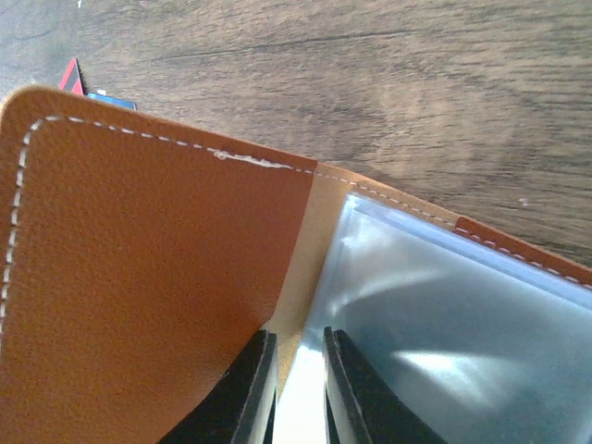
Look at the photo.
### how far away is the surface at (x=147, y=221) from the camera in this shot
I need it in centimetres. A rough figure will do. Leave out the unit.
6

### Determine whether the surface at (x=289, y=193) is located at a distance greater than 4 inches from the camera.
No.

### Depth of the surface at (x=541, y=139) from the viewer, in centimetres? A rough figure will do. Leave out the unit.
7

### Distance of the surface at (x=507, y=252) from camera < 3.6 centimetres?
No.

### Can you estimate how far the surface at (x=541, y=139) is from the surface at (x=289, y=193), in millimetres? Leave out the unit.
53

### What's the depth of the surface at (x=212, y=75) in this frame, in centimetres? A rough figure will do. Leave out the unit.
13

